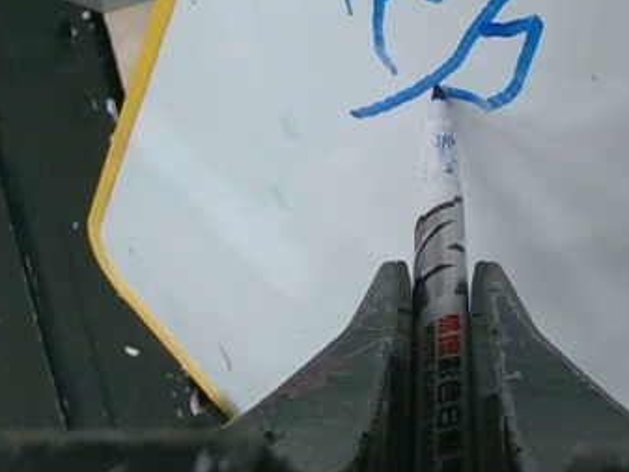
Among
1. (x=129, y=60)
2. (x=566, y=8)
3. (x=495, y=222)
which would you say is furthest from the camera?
(x=129, y=60)

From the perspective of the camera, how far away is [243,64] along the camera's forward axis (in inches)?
9.26

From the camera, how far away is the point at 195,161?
0.908 ft

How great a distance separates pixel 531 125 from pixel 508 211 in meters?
0.03

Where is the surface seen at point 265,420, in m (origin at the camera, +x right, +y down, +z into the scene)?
(-0.004, 0.017, 0.081)

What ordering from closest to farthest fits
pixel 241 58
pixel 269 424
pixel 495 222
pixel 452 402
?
pixel 269 424 < pixel 452 402 < pixel 495 222 < pixel 241 58

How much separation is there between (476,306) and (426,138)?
2.59 inches

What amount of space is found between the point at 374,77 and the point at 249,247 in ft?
0.32

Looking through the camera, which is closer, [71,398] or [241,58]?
[241,58]

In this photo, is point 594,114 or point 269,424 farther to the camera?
point 594,114

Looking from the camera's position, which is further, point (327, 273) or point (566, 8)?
point (327, 273)

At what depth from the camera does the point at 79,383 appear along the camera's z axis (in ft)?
1.33

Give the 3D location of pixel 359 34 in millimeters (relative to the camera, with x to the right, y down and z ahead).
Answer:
(11, -50, 199)

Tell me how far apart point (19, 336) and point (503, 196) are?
28.7cm

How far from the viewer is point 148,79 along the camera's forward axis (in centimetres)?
27.1

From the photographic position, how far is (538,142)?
176mm

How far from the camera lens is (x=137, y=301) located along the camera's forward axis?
14.01 inches

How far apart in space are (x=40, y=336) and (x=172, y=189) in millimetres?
148

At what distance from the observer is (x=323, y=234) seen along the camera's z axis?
0.25 meters

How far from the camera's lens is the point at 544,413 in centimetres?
7.9

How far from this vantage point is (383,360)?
0.313 feet

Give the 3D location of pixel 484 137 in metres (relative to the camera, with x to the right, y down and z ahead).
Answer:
(0.040, -0.023, 0.185)

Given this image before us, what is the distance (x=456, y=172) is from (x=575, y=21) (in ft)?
0.13
